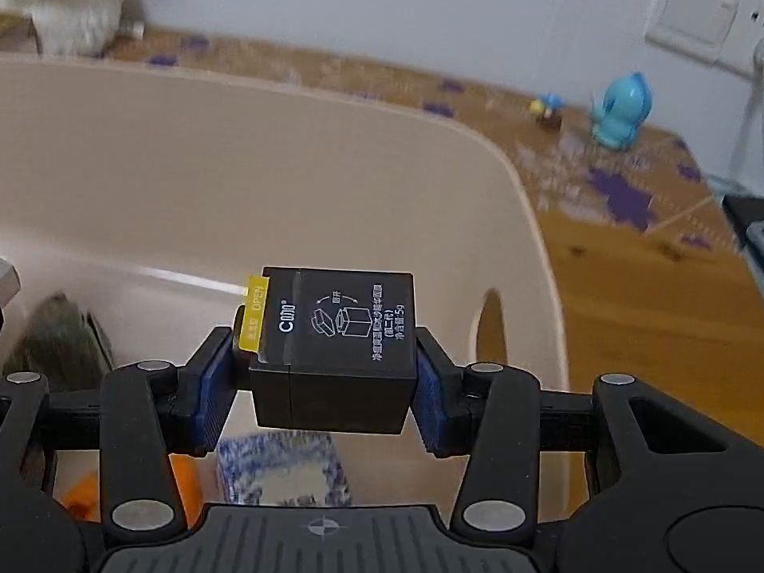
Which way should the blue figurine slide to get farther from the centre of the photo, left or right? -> Right
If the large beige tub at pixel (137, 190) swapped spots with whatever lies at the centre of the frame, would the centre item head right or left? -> Left
